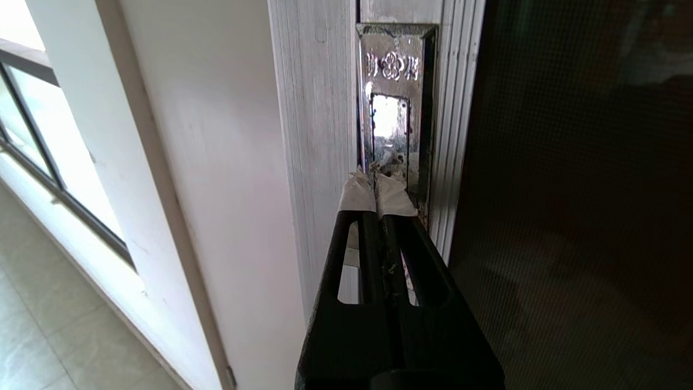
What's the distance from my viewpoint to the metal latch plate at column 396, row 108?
Looks like 5.1 inches.
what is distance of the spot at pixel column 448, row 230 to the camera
I'd say 5.8 inches.
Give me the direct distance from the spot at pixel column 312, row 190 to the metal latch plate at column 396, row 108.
That's roughly 2.4 inches.
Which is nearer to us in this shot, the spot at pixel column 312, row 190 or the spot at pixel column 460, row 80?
The spot at pixel column 460, row 80 is in front.
